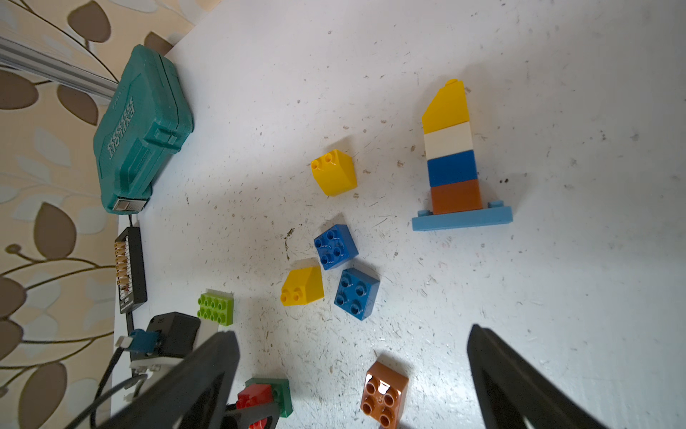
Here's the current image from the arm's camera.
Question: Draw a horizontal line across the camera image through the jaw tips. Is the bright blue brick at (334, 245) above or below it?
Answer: above

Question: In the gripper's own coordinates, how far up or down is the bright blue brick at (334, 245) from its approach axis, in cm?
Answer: down: 4.3 centimetres

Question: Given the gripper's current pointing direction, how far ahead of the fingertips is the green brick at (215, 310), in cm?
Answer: 17.1 centimetres

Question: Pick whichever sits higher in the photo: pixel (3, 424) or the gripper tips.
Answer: the gripper tips

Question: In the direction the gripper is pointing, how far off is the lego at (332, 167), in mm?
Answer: 157 millimetres

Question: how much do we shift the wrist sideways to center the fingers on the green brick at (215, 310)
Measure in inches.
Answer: left: 7.2 inches

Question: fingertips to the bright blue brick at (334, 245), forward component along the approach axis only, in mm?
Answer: 130 millimetres

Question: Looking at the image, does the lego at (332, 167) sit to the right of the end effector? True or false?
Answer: false

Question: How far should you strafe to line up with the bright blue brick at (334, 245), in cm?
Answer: left: 1.5 centimetres

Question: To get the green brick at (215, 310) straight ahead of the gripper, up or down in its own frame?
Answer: down

